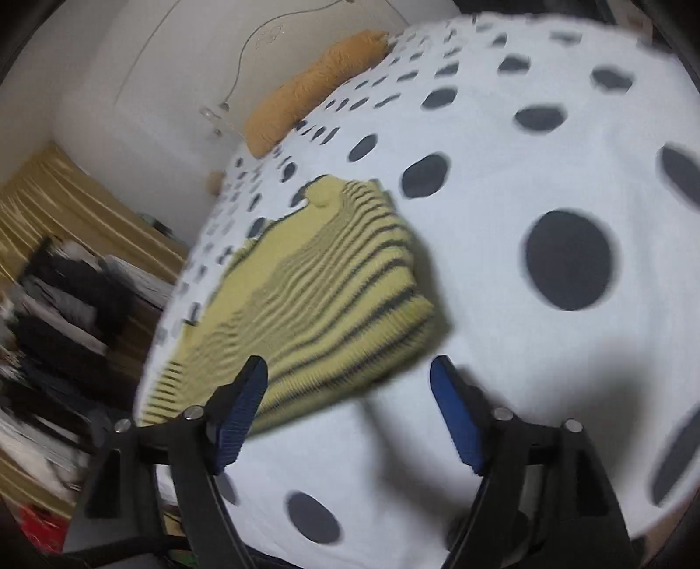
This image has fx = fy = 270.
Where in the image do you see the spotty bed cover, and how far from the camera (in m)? (x=525, y=153), 0.16 metres
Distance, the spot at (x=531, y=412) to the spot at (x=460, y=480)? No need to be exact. 0.05 metres
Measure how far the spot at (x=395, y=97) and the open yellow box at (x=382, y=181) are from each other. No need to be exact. Not in this picture
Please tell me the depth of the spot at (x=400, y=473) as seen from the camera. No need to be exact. 0.12 metres
